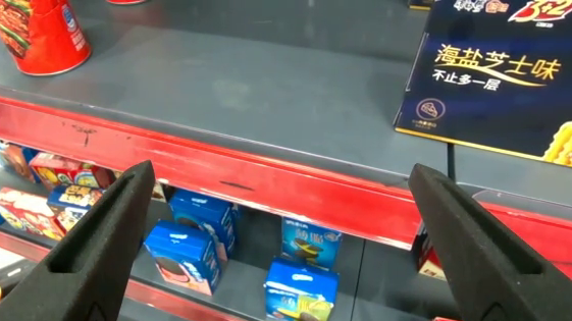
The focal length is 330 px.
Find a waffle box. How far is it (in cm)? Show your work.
Position in the image: (301, 285)
Edges: (264, 283), (333, 304)
Apparent size = √((333 − 264)² + (304 − 283)²) = 72 px
True size ≈ 9.9 cm
Distance from the camera = focal length × true size / apparent size = 330 × 9.9 / 72 = 45.4 cm
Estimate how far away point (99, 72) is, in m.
0.310
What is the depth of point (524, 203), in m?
0.193
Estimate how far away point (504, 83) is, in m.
0.185
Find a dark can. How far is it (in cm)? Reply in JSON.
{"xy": [36, 27], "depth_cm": 27.8}
